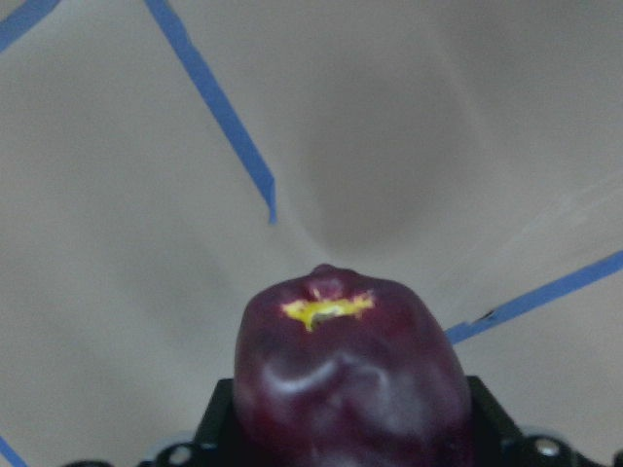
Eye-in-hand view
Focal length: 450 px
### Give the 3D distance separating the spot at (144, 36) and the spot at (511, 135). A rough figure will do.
7in.

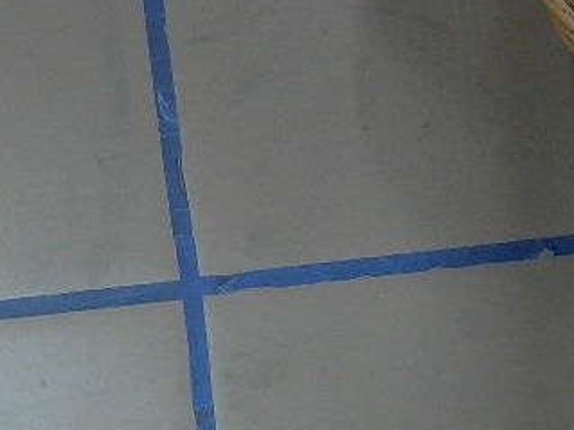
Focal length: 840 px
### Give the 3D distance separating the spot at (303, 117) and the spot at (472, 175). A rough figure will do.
3in.

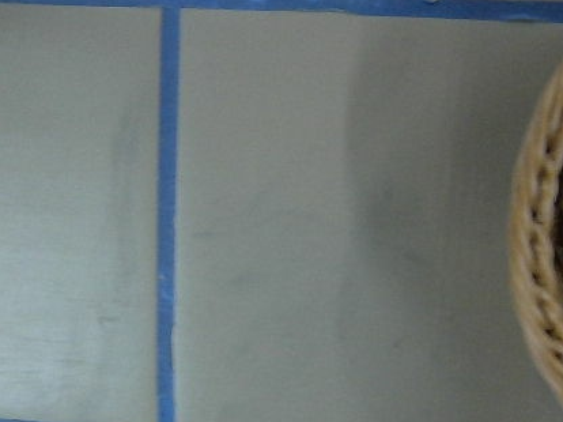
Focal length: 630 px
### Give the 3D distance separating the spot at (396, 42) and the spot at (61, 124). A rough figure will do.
7in.

